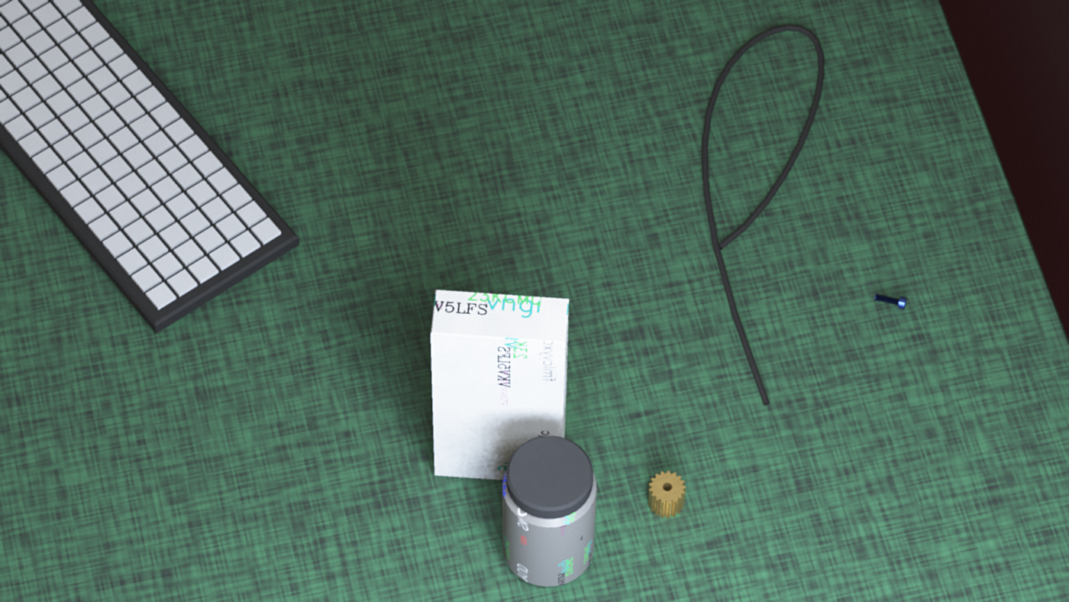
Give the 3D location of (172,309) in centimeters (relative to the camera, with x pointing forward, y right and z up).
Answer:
(281.2, -26.7, -0.6)

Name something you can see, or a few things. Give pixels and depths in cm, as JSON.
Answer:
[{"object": "gear", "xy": [666, 494], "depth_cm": 272.1}, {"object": "bolt", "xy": [892, 300], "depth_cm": 283.0}]

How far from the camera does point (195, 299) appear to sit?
2.818 m

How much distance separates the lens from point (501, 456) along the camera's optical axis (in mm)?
2723

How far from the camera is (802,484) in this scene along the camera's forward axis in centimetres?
275.2

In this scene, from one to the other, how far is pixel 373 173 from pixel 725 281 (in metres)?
0.283

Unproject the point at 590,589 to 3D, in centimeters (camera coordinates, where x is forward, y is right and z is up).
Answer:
(270.5, 4.0, -20.5)

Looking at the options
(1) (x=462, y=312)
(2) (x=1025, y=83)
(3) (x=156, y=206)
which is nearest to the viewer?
(1) (x=462, y=312)

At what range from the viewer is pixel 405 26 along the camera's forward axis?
2970 mm

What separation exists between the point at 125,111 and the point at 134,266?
5.54 inches

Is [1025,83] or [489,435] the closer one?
[489,435]

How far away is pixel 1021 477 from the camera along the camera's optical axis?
2.757m

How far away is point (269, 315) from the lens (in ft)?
9.273

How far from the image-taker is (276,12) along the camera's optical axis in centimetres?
297.6

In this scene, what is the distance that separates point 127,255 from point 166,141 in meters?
0.106

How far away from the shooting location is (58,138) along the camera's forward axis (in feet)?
9.482

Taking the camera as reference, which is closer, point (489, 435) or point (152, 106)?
point (489, 435)

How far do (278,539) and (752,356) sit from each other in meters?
0.376
